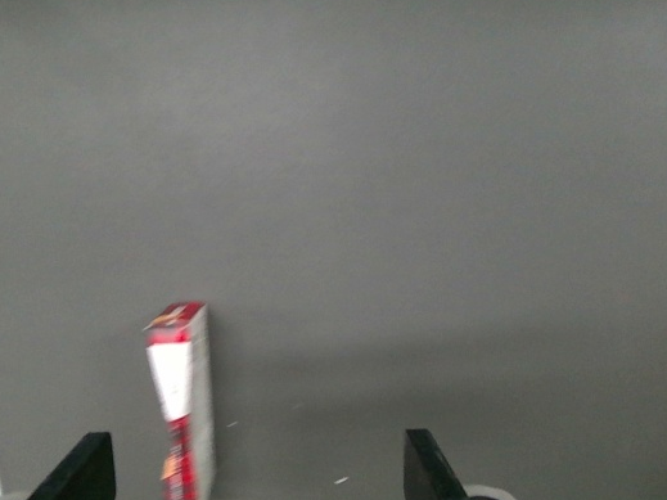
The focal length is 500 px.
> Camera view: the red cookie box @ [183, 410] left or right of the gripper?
left
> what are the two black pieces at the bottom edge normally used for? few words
gripping and holding objects
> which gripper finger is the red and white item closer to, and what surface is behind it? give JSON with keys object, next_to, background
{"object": "red and white box", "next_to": "left black gripper finger", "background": "plain grey surface"}
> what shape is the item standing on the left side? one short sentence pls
It's a tall, narrow rectangular box.
